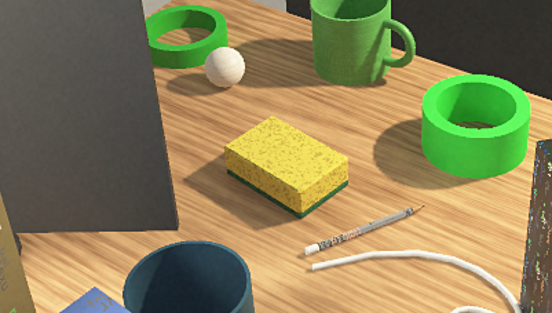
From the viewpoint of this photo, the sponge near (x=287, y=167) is 91.1 centimeters away.
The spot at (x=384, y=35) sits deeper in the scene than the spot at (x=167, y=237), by 14.1 centimeters.
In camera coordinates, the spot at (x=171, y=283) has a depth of 77.4 centimeters.
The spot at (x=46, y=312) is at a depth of 84.1 centimeters.
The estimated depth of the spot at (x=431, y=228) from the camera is 88.5 centimeters.
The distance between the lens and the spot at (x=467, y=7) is 125.6 centimeters.
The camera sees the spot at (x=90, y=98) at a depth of 70.4 centimeters.
